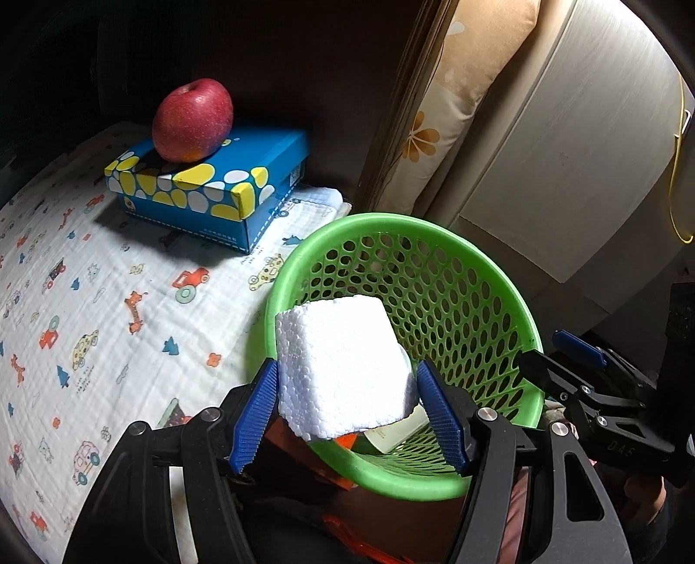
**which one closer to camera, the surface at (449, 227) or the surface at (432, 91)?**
the surface at (432, 91)

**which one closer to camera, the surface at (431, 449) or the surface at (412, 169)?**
the surface at (431, 449)

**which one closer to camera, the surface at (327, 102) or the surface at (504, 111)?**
the surface at (327, 102)

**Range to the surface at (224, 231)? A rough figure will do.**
24cm

